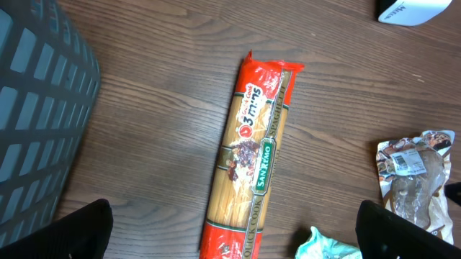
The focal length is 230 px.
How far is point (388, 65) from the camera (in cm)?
39.9
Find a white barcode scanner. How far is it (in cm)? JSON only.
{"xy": [407, 13], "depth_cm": 37.0}
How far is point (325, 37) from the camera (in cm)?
37.8
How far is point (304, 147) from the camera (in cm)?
37.1
